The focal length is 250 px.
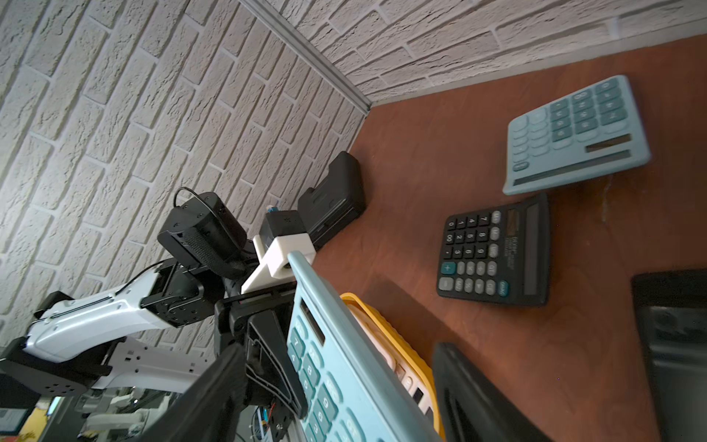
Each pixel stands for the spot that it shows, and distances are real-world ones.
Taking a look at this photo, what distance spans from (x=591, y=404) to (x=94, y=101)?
93.8 centimetres

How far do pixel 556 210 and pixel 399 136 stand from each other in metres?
0.381

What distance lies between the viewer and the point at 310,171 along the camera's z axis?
83.7 centimetres

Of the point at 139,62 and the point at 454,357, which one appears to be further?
the point at 139,62

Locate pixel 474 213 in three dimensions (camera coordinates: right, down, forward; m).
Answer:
(0.192, -0.005, 0.356)

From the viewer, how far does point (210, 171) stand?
2.296ft

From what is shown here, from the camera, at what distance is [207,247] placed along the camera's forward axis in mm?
273

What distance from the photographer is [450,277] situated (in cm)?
34.7

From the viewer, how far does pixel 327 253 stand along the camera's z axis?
65.9 centimetres

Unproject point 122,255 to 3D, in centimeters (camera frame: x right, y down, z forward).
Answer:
(-57.1, 9.5, 64.9)

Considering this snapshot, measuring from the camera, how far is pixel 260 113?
729 mm

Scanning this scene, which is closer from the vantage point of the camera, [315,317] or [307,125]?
[315,317]

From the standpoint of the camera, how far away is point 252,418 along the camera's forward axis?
598 millimetres

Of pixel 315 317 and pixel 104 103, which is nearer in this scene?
pixel 315 317

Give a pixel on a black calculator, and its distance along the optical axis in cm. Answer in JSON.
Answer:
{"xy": [493, 256], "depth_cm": 30.6}

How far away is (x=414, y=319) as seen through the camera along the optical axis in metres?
0.384

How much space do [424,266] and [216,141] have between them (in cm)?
62.1

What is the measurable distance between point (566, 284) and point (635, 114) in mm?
177
